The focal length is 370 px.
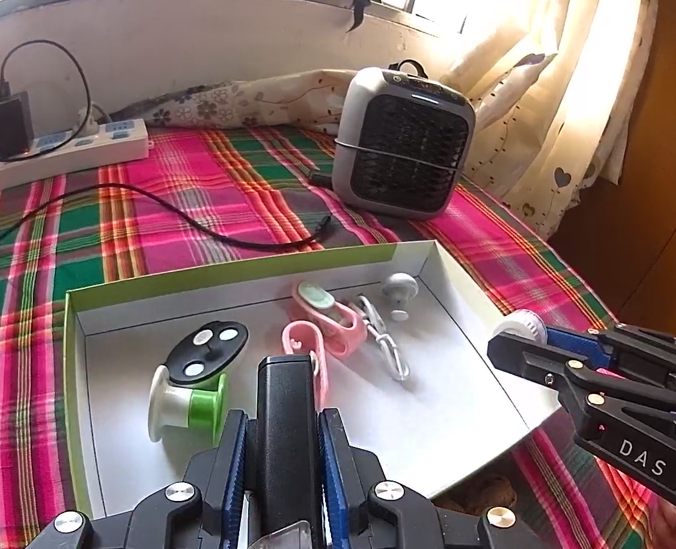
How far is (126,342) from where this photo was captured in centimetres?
17.4

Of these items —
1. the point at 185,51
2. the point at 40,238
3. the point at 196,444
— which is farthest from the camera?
the point at 185,51

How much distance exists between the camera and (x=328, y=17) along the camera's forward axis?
46.3cm

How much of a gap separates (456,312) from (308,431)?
0.602 ft

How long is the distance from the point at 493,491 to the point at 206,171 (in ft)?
1.163

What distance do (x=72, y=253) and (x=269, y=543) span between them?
0.239m

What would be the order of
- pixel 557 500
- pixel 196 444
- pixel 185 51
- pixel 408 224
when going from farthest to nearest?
pixel 185 51 > pixel 408 224 > pixel 557 500 > pixel 196 444

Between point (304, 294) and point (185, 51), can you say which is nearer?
point (304, 294)

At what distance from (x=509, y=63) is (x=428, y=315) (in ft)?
1.699

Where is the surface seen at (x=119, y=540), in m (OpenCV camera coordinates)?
(-0.043, 0.053, 0.051)

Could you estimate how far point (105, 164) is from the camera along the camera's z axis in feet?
1.053

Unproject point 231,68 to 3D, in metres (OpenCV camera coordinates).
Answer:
(-0.135, -0.294, 0.447)

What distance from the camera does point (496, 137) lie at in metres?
0.726

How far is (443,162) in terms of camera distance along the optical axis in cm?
31.5

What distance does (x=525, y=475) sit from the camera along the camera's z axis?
178mm

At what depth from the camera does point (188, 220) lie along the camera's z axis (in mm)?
268

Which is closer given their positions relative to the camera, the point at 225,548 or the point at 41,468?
the point at 225,548

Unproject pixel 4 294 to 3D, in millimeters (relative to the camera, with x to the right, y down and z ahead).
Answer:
(-218, 4, 172)

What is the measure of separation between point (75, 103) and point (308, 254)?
40.9 cm

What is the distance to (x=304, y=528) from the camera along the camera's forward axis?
0.255 ft

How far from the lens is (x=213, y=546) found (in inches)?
2.17

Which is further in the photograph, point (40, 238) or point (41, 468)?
point (40, 238)

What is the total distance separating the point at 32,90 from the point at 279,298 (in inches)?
17.24
